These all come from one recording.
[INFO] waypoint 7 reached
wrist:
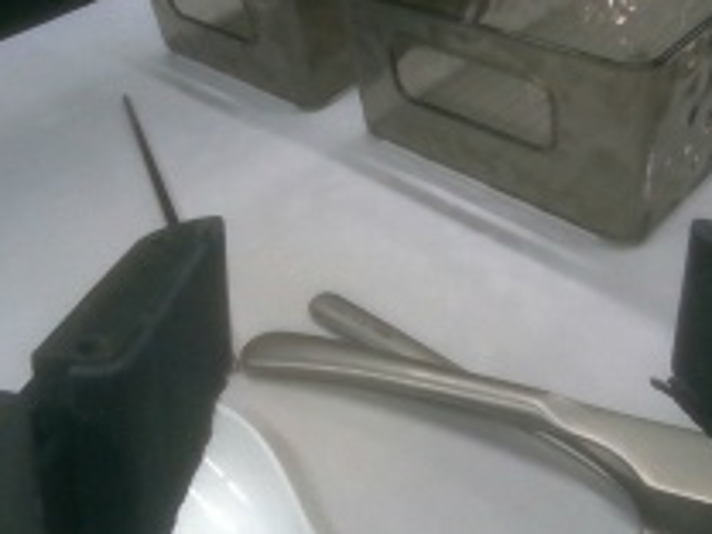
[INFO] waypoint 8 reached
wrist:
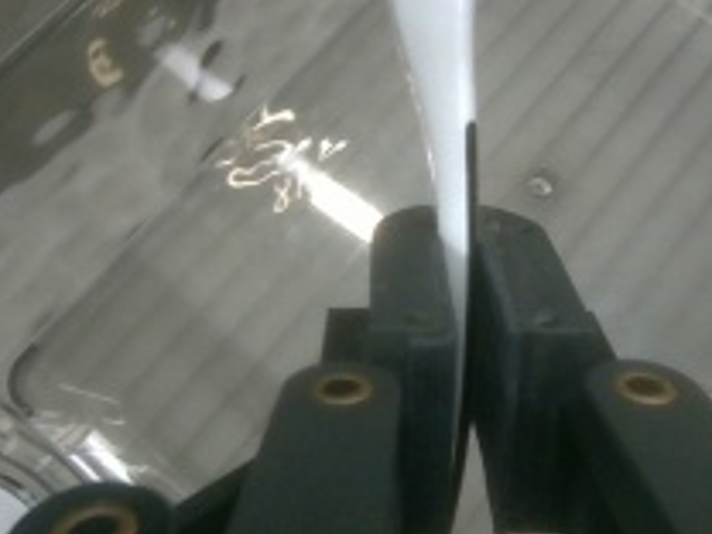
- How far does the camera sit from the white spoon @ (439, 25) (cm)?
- It's about 8.0 cm away.
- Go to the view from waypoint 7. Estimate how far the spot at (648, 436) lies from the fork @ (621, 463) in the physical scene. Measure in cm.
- Looks like 1.2 cm.
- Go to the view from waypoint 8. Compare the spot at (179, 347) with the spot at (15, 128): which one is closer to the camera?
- It's the spot at (15, 128).
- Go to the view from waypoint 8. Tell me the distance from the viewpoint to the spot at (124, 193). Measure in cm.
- Depth: 18.3 cm.
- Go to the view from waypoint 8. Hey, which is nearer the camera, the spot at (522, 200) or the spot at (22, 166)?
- That would be the spot at (22, 166).
